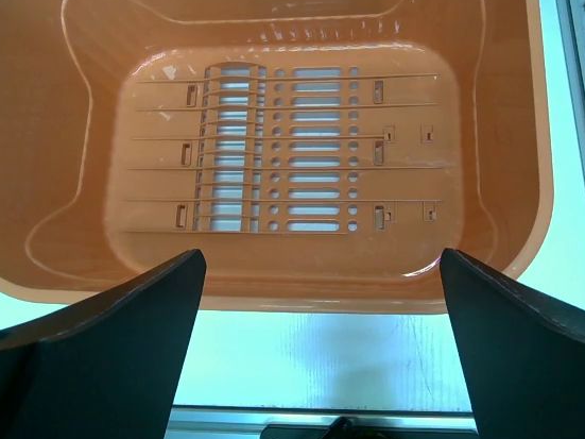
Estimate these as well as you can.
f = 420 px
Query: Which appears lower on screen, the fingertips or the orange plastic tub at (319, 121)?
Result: The fingertips.
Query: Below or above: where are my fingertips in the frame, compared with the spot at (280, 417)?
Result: Above.
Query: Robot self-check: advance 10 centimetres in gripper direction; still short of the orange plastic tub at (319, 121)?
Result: Yes.
